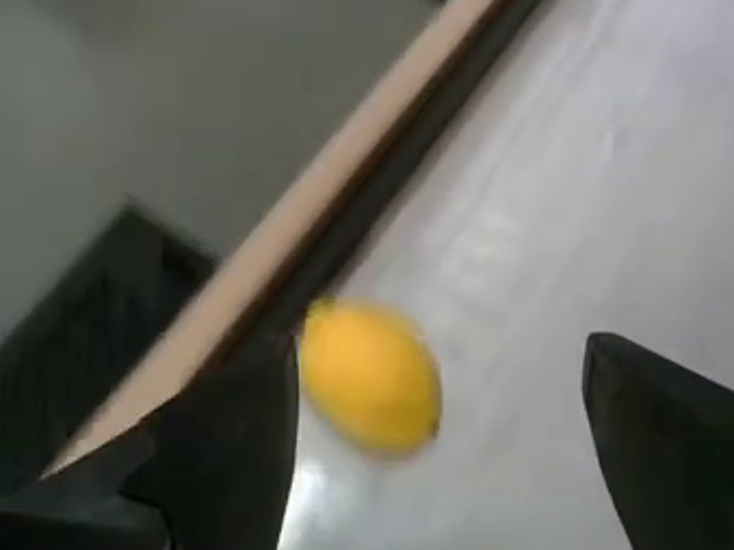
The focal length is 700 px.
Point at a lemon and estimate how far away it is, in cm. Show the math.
Location: (367, 367)
Endpoints: (370, 304), (370, 449)
Apparent size = 449 - 304 = 145 px
Actual size ≈ 5.9 cm
Depth = focal length × actual size / apparent size = 700 × 5.9 / 145 = 28.5 cm
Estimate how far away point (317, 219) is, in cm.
33.5
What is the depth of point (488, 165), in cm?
37.3
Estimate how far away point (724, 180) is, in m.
0.381
